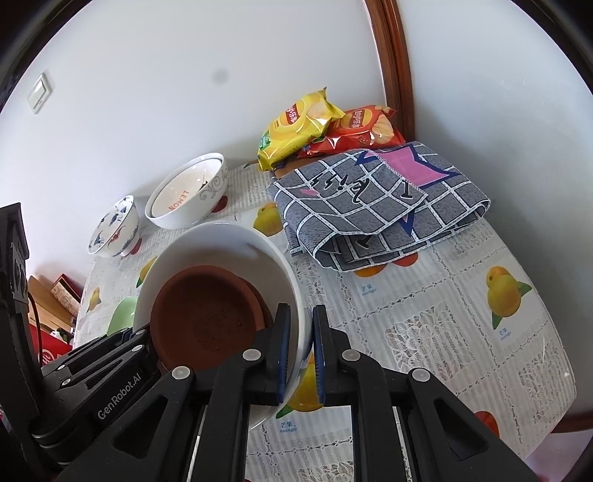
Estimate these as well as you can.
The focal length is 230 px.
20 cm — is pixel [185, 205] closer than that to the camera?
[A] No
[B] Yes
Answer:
A
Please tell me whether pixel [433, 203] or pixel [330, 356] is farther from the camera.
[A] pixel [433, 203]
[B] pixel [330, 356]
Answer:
A
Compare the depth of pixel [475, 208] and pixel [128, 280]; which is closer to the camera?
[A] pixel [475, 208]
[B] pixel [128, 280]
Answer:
A
